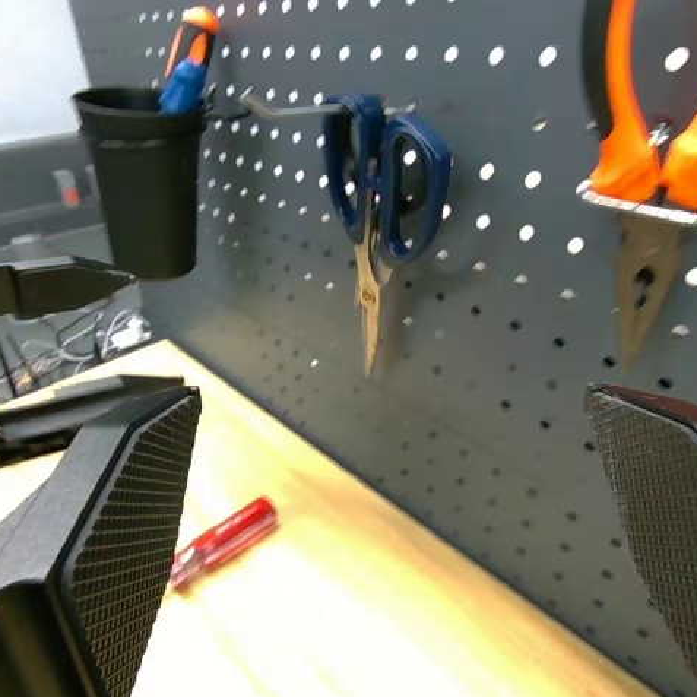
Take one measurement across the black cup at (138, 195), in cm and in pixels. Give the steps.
Real size ≈ 12.3 cm
Opposite edges: (138, 88), (138, 276)
Size in pixels = 276 - 88 = 188 px
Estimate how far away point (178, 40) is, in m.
0.35
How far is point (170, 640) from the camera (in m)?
0.35
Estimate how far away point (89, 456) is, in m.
0.07
